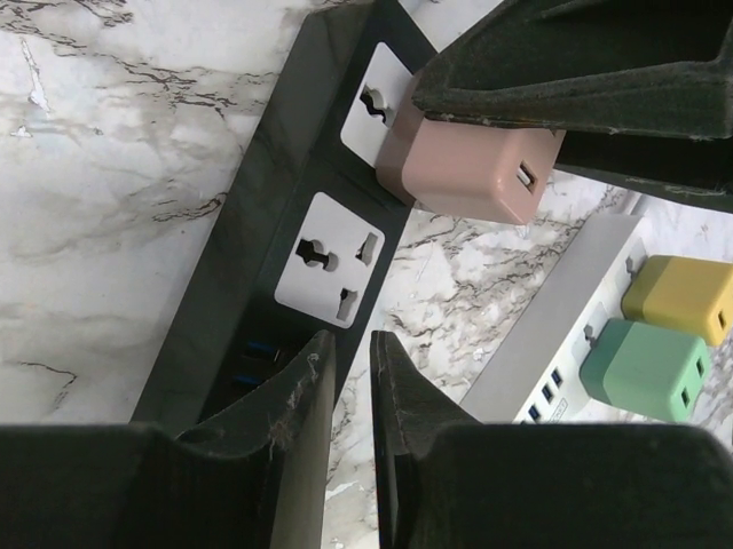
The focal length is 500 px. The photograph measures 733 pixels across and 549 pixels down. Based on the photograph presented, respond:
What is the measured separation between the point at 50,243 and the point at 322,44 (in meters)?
0.098

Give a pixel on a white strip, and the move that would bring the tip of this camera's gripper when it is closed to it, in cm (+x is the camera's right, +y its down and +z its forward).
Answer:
(553,332), offset (9.7, 0.9, 9.7)

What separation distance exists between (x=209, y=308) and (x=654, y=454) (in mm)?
129

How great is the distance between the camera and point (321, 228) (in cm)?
14.6

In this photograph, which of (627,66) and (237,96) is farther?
(237,96)

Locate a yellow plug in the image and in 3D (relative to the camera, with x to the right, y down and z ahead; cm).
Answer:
[685, 297], at (16.0, 1.2, 24.2)

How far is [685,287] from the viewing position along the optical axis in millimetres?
246

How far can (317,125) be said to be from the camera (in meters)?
0.141

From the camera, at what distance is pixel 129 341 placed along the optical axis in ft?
0.497

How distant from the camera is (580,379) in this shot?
25.1cm

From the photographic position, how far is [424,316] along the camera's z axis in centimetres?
22.3

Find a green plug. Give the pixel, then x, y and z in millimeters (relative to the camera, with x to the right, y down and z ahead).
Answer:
[645, 368], at (132, 45, 229)

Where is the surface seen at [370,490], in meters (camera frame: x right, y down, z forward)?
(0.002, 0.095, 0.217)

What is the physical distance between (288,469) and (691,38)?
4.12 inches

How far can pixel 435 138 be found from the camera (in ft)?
0.455

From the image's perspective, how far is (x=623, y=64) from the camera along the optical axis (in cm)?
10.1

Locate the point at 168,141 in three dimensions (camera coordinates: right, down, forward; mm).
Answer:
(-60, -40, 151)

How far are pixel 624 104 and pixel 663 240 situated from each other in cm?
31.1

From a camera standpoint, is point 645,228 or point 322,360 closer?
point 322,360
